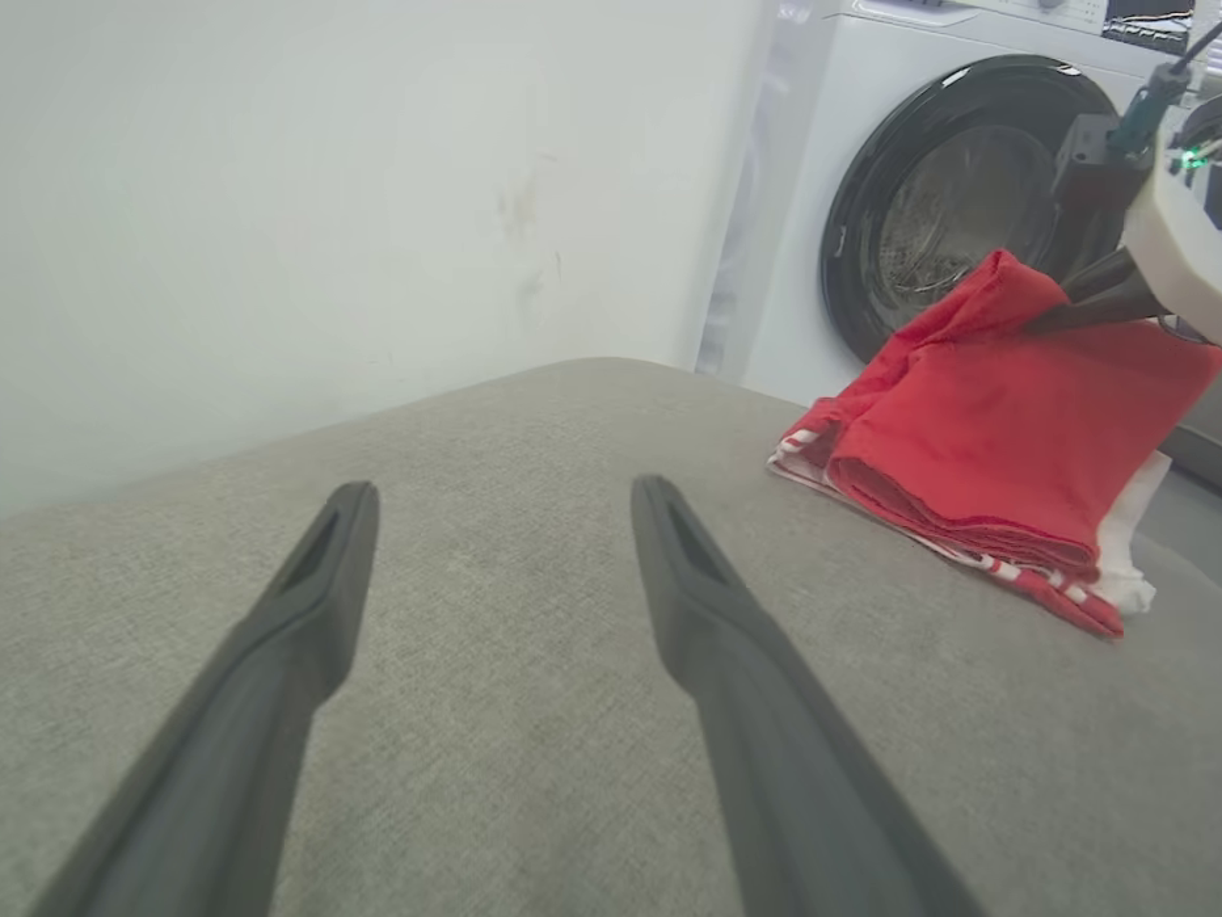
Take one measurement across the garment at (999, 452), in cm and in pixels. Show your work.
Real span ≈ 13.0 cm
Edge pixels: (947, 557), (1061, 330)
Span in the image = √((1061 - 947)² + (557 - 330)²) = 254 px
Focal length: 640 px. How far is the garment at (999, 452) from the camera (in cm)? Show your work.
Depth = focal length · real span / span in the image = 640 · 13.0 / 254 = 32.8 cm
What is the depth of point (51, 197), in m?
0.391
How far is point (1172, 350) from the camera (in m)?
0.290
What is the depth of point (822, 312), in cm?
102.0
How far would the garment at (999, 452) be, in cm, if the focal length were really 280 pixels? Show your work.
Depth = focal length · real span / span in the image = 280 · 13.0 / 254 = 14.3 cm
